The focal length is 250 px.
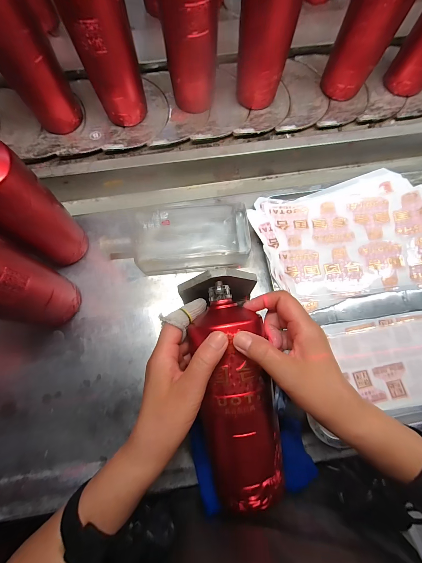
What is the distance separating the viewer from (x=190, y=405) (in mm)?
205

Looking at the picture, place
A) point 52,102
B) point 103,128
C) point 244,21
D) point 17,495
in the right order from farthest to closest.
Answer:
point 103,128 > point 52,102 > point 244,21 > point 17,495

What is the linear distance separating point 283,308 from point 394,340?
0.24m

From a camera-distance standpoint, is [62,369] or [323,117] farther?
[323,117]

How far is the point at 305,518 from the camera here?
229 millimetres

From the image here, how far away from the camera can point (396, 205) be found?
42.5 centimetres

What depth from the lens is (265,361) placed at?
209mm

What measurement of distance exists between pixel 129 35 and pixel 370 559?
25.17 inches

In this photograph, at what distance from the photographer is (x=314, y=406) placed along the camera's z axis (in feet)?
0.67

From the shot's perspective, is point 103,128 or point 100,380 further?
point 103,128

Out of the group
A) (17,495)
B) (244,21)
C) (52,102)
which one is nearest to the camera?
(17,495)

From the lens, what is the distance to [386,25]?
0.36 m

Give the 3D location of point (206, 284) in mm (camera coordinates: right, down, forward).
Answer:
(-6, 4, 282)

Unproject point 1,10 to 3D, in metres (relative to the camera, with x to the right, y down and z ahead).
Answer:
(-0.256, -0.331, 0.300)

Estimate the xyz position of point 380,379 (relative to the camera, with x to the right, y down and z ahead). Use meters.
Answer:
(0.241, 0.139, 0.350)

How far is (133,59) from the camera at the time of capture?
376 mm

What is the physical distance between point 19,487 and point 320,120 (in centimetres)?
72.5

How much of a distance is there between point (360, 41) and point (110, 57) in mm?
382

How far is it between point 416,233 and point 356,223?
9.5cm

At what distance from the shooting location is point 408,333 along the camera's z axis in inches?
14.58

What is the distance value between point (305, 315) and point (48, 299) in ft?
0.98

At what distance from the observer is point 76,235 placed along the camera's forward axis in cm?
37.1

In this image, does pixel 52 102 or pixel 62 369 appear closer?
pixel 62 369
